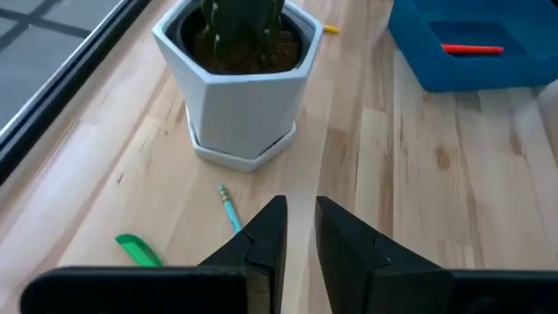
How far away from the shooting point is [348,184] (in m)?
0.337

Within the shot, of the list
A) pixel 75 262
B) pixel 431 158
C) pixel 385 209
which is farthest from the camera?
pixel 431 158

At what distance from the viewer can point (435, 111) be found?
0.413 m

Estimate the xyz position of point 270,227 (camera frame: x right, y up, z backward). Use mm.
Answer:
(-2, -19, -78)

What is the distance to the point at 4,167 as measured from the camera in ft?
0.975

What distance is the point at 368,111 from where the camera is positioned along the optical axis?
39.8 cm

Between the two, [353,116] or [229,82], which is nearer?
[229,82]

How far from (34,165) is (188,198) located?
0.563 feet

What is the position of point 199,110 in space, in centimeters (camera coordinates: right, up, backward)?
(-6.9, 4.0, -25.0)

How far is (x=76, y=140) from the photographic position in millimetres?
329

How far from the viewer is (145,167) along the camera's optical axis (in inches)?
12.61

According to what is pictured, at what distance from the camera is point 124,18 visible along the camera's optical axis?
16.97 inches

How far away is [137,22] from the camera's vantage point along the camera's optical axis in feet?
1.466

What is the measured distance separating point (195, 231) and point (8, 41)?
2018mm

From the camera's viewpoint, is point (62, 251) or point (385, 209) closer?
point (62, 251)

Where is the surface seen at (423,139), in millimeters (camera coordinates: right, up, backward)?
(192, 23, -384)

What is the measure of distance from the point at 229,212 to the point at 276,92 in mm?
137

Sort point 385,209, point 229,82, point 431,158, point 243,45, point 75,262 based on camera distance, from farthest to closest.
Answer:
point 431,158, point 385,209, point 75,262, point 243,45, point 229,82

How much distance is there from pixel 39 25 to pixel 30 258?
2.005m

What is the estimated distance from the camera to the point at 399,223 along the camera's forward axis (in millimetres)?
318

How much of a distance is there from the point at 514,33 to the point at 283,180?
531 mm

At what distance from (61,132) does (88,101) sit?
51 mm

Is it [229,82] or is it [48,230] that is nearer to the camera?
[229,82]
